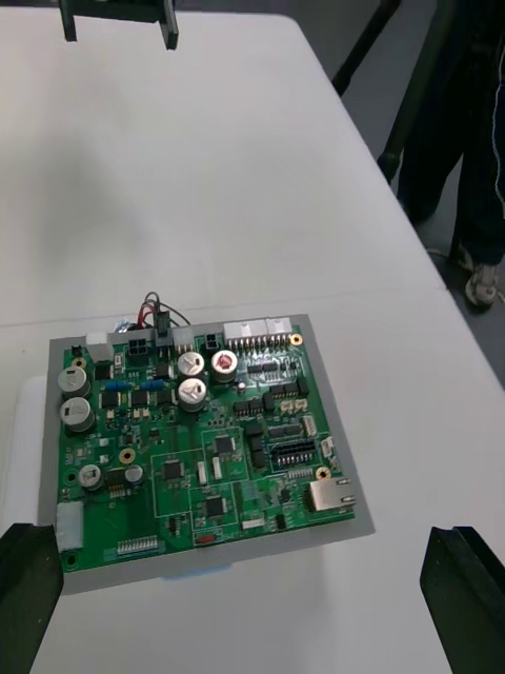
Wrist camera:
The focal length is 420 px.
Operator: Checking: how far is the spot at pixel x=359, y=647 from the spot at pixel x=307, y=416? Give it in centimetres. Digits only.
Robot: 20.2
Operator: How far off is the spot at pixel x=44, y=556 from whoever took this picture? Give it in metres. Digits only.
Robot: 0.085
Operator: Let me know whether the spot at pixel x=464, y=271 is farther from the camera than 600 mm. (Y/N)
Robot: Y
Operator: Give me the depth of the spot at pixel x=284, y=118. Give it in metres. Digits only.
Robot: 0.764
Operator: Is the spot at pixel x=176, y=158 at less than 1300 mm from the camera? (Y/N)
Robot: Y
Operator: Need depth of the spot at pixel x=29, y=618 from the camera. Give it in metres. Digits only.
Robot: 0.079
